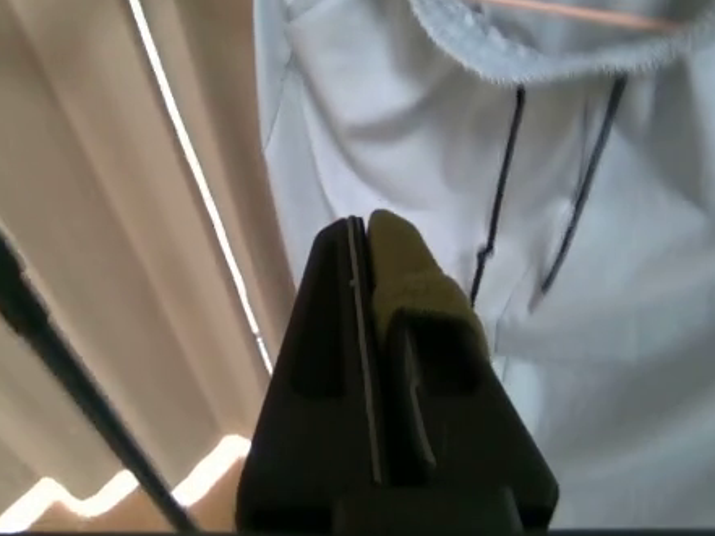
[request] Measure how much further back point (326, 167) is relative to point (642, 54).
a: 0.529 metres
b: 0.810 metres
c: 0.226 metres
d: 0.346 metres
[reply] c: 0.226 metres
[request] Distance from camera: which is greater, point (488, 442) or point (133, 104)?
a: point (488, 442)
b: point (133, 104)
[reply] b: point (133, 104)
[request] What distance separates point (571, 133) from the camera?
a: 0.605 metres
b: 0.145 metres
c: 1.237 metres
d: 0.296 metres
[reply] d: 0.296 metres
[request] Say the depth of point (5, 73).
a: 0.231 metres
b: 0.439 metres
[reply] b: 0.439 metres
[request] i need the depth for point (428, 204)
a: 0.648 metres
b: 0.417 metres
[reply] b: 0.417 metres
